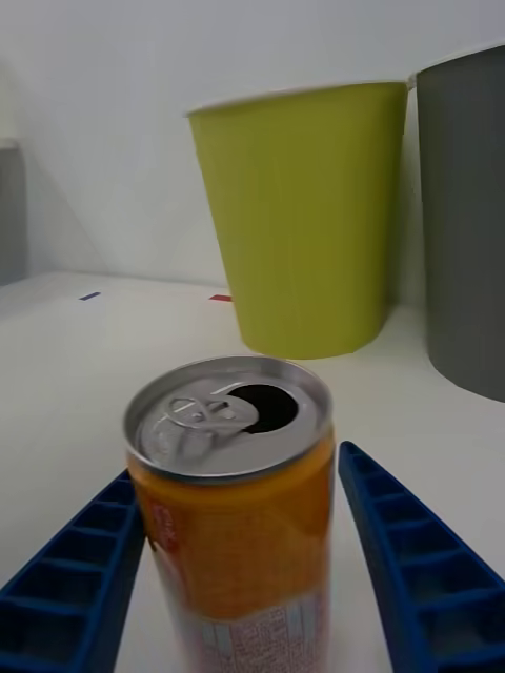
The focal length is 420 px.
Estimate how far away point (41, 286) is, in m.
0.797
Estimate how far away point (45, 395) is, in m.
0.394
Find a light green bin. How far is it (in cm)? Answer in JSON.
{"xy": [302, 213], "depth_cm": 33.6}
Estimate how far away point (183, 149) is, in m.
0.569
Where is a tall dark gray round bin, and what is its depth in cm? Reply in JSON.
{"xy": [462, 116], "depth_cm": 24.6}
